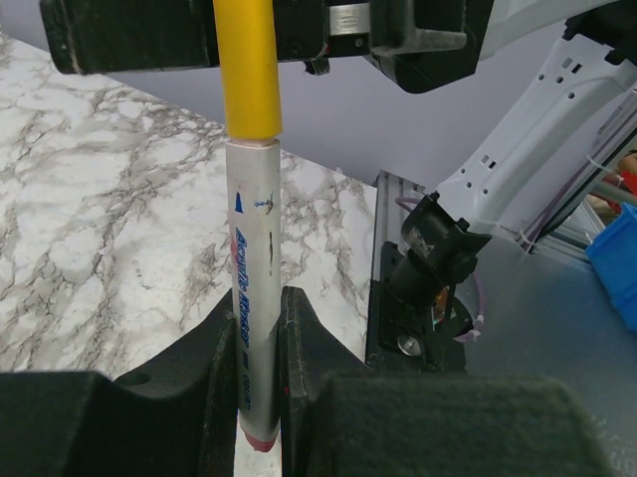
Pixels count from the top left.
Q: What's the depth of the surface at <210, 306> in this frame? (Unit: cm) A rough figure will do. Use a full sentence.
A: The estimated depth of the surface at <210, 306> from the camera is 45 cm.
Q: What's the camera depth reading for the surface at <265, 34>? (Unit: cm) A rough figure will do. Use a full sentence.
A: As far as I can tell, the surface at <265, 34> is 9 cm from the camera.
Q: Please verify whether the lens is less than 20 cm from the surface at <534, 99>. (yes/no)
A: No
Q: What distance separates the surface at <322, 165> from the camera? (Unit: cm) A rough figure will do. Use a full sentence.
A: The surface at <322, 165> lies at roughly 83 cm from the camera.
